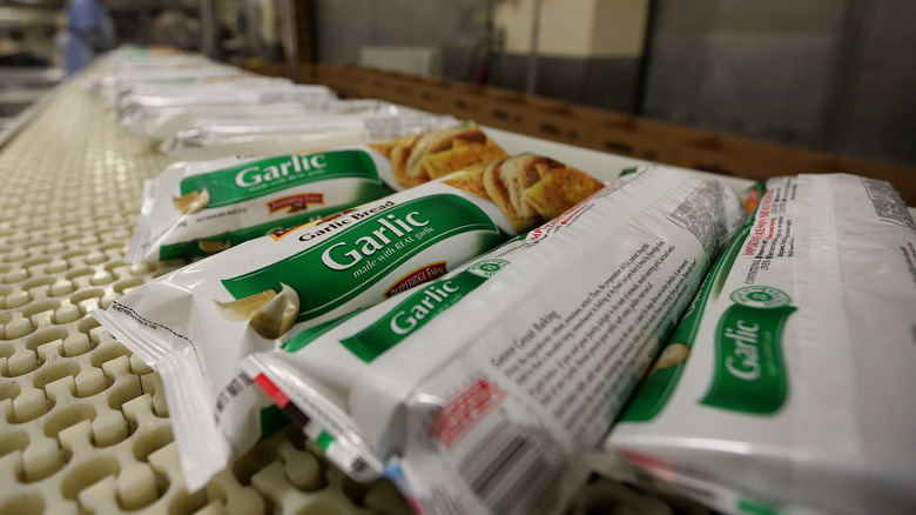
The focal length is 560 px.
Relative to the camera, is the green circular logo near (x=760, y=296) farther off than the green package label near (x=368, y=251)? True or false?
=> false
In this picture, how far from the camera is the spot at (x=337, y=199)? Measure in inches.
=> It's roughly 15.5 inches from the lens.
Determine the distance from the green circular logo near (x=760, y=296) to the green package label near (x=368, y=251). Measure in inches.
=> Roughly 6.8 inches in a straight line.
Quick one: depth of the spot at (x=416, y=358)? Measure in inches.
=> Close to 7.6 inches.
